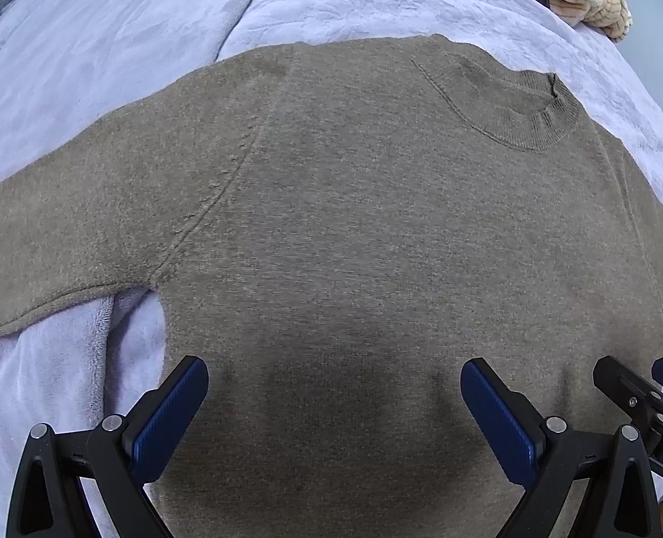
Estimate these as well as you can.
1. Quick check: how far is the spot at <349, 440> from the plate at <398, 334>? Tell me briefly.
This image doesn't seem to have a plate in it.
